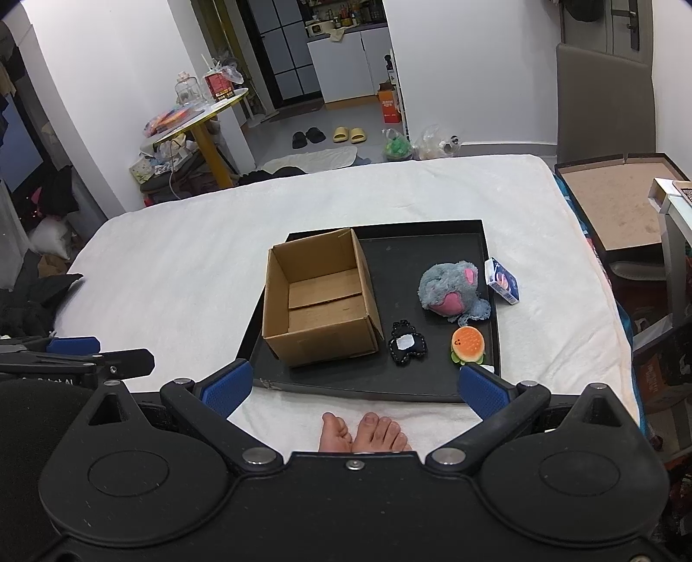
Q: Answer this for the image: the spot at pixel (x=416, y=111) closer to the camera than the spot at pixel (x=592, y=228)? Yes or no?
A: No
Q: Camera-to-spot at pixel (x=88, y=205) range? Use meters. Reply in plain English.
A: The range from the camera to the spot at pixel (x=88, y=205) is 1.53m.
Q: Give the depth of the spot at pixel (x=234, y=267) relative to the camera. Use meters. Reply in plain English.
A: The estimated depth of the spot at pixel (x=234, y=267) from the camera is 0.71m.
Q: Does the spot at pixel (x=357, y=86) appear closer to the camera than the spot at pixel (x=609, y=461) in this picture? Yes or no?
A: No
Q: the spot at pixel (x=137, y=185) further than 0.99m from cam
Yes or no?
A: Yes
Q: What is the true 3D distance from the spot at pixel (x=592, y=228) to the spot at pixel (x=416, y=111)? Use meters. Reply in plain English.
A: The spot at pixel (x=416, y=111) lies at a distance from the spot at pixel (x=592, y=228) of about 1.30m.
